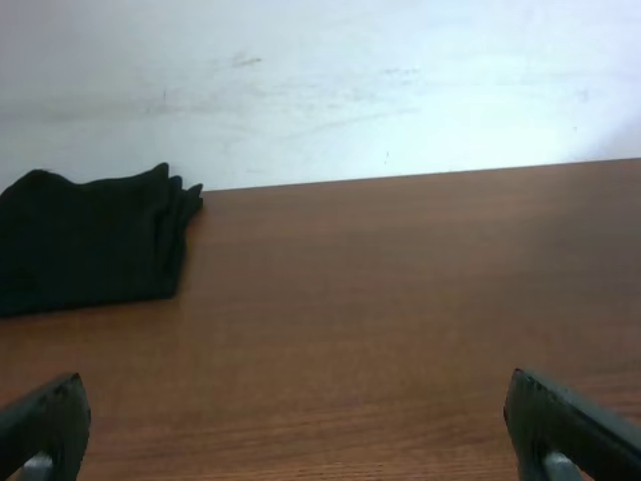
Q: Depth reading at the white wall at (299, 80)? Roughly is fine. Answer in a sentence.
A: As far as I can tell, the white wall at (299, 80) is 0.56 m from the camera.
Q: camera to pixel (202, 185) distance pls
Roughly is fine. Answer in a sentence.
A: From the viewpoint of this photo, pixel (202, 185) is 0.61 m away.
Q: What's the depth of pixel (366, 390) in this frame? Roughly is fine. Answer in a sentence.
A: The distance from the camera to pixel (366, 390) is 0.31 m.
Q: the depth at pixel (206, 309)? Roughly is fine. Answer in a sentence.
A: Pixel (206, 309) is at a depth of 0.39 m.
